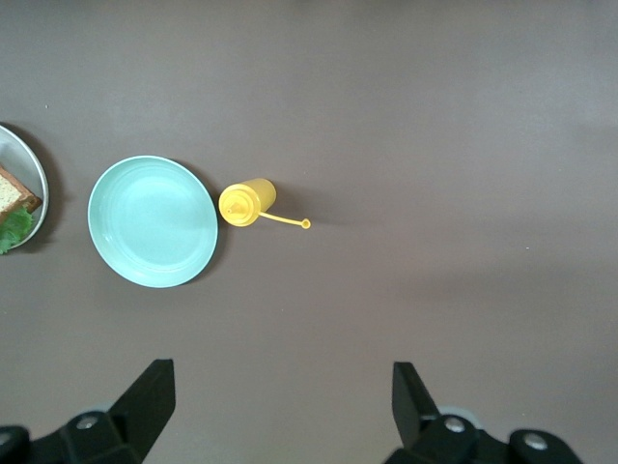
Relative to my fingers, the yellow bottle @ (245, 200) is on my left.
Only counting the approach direction, the yellow bottle @ (245, 200) is forward of the fingertip plane by 10.0 inches.
According to the wrist camera, the yellow bottle @ (245, 200) sits relative to the claw's center line at 2.6 inches up.
